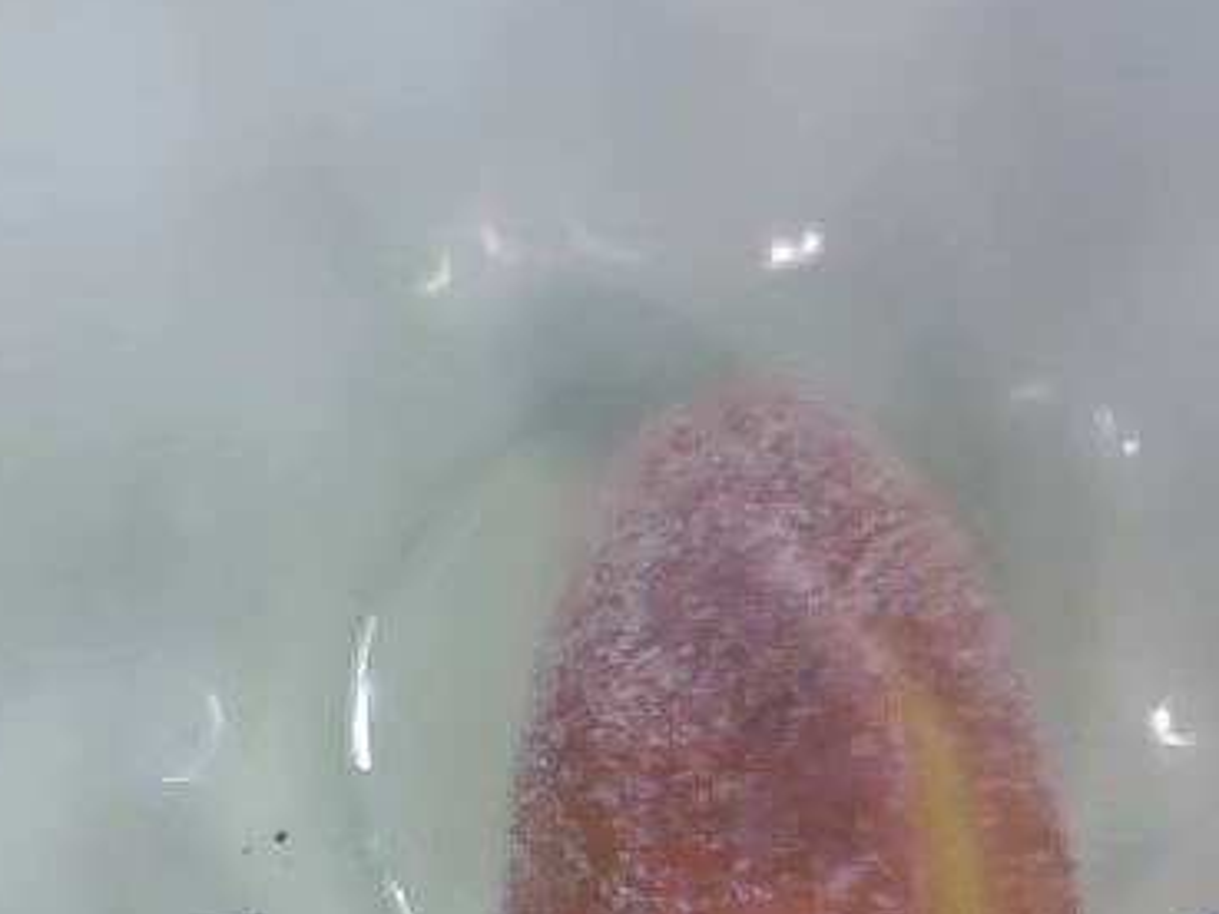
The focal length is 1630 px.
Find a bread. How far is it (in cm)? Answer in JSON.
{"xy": [776, 865], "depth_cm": 16.3}
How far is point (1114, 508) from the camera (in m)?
0.23
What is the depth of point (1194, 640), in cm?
22.6
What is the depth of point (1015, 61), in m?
0.20
